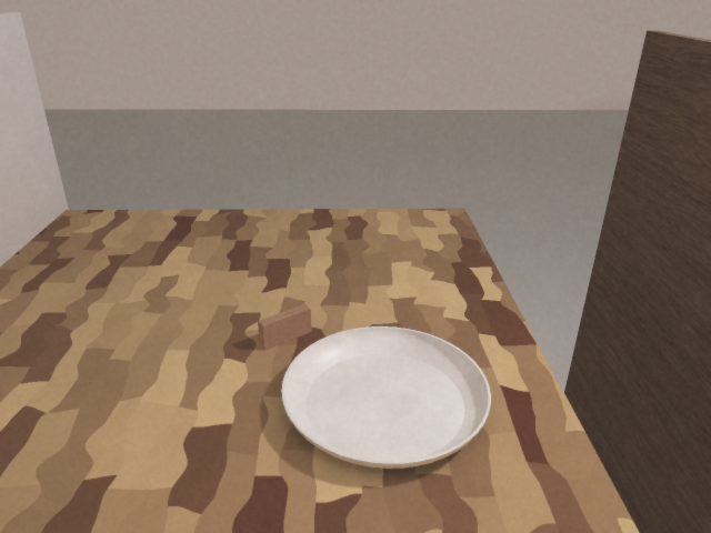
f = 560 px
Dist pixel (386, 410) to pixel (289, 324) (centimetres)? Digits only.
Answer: 18
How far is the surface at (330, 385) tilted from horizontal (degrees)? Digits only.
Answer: 0
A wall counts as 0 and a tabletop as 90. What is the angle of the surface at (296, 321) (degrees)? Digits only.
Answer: 0
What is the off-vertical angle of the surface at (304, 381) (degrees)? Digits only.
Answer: 55
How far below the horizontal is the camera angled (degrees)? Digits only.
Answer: 28
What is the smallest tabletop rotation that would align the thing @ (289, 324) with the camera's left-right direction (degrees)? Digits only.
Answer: 37
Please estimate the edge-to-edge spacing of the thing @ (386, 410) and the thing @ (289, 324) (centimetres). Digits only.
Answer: 5
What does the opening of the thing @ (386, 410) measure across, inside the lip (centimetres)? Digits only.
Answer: 22
